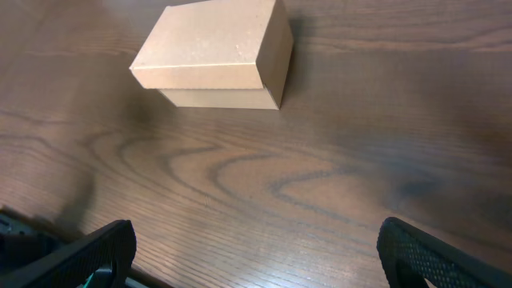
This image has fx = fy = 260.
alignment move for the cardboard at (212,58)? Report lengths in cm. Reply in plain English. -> Centering the claw on the cardboard means moving it 5 cm left and 3 cm up.
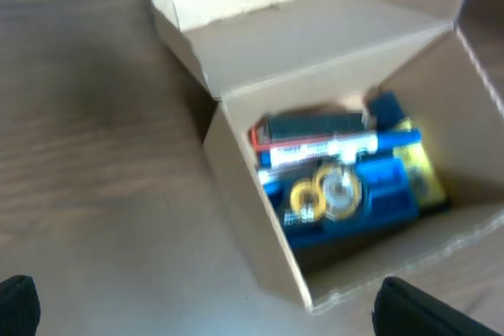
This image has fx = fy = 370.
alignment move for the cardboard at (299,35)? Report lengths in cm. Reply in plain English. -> Centering the claw on the cardboard means moving it 8 cm right and 4 cm up.
